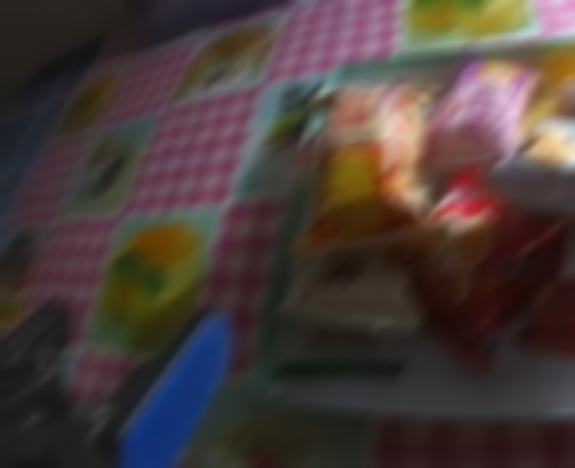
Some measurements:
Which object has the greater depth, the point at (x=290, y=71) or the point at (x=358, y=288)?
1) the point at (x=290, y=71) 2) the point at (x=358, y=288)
1) the point at (x=290, y=71)
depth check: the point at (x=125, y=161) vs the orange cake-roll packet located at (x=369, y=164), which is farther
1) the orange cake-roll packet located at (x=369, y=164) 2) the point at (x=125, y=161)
2) the point at (x=125, y=161)
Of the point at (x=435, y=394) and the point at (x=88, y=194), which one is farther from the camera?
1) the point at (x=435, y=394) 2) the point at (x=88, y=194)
2) the point at (x=88, y=194)
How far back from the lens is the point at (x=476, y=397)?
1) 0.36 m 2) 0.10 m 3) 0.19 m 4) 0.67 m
3) 0.19 m
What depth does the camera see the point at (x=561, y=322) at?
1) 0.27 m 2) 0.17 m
2) 0.17 m
